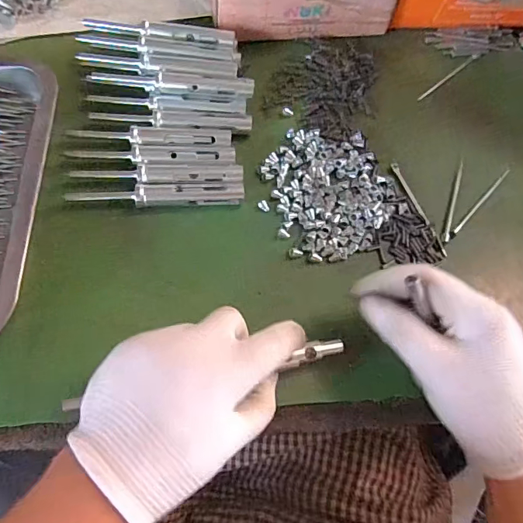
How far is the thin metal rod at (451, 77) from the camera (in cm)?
42.5
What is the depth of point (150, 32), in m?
0.41
